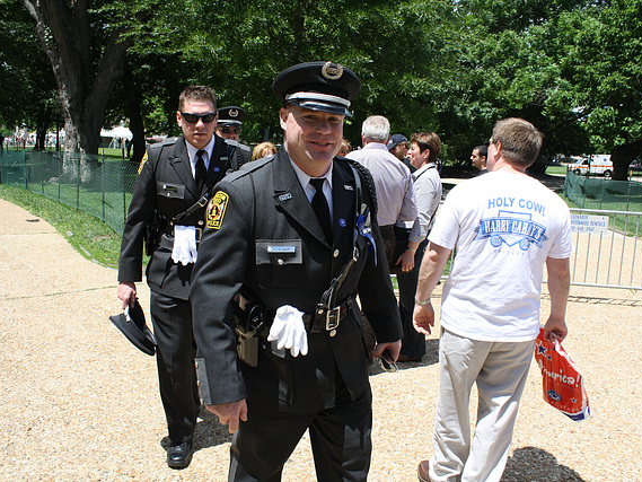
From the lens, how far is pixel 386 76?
1431 centimetres

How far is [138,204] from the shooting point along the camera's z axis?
371 cm

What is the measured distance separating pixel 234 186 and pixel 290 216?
0.25m

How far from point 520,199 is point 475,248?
35cm

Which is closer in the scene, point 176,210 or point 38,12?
point 176,210

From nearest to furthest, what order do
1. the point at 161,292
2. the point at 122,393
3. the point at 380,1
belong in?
the point at 161,292 → the point at 122,393 → the point at 380,1

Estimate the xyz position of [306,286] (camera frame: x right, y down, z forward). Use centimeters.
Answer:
(-6, 18, 226)

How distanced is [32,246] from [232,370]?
10.1 m

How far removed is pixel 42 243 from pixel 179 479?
356 inches

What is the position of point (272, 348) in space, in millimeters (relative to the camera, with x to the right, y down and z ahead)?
(-190, 421, 2255)

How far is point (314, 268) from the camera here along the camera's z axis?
7.38 feet

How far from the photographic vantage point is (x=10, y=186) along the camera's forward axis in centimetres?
2156

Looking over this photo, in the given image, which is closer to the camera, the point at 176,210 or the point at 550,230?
the point at 550,230

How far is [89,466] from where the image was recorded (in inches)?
141

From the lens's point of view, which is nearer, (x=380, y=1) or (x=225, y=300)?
(x=225, y=300)

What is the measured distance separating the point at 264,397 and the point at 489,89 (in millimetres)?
29432

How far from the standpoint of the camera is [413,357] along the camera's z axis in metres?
5.49

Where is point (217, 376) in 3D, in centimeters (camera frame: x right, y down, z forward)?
(-38, 49, 209)

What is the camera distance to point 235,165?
3.96 m

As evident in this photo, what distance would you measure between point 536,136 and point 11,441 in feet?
12.6

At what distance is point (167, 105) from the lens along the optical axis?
30.5 meters

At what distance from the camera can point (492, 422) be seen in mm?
3064

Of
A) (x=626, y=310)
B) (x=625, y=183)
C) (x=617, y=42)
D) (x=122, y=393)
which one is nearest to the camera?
(x=122, y=393)
